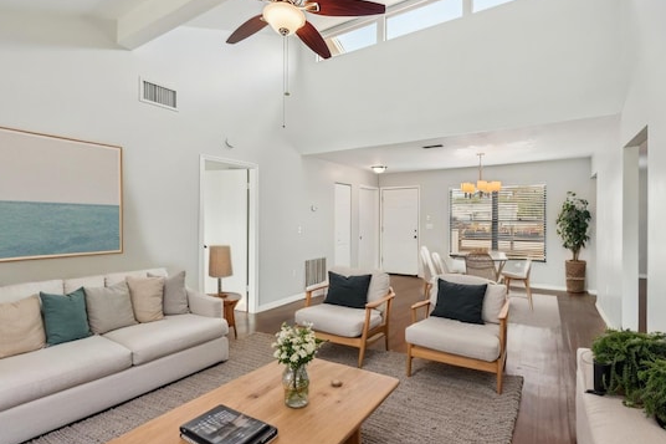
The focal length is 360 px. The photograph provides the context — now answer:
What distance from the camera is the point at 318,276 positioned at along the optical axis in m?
6.58

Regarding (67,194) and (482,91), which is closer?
(67,194)

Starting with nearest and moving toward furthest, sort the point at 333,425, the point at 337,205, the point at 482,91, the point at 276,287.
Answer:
the point at 333,425 < the point at 482,91 < the point at 276,287 < the point at 337,205

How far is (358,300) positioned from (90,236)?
8.78 feet

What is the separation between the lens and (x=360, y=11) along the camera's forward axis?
7.43 ft

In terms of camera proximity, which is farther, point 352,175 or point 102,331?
point 352,175

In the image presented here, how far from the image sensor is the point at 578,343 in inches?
153

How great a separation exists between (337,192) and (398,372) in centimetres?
442

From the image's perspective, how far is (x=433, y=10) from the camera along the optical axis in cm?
457

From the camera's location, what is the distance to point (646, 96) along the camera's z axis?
2.48 metres

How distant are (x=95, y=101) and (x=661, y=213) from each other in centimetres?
475

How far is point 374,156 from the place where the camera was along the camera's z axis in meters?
6.12

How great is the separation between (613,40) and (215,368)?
4.92 meters

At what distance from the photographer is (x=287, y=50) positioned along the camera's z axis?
5.52 meters

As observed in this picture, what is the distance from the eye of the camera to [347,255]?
24.8 feet

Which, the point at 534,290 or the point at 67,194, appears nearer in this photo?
the point at 67,194

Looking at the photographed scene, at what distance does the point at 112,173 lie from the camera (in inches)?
148

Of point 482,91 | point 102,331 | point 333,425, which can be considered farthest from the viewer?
point 482,91

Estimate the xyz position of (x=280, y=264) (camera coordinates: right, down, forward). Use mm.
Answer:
(-801, 646, 5761)

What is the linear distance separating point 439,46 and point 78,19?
3751 millimetres

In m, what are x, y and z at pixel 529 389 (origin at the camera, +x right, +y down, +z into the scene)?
(1.62, 1.37, 2.93)

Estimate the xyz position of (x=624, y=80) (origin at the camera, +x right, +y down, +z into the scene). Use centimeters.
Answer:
(281, -136, 324)

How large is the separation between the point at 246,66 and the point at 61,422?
4.33 metres
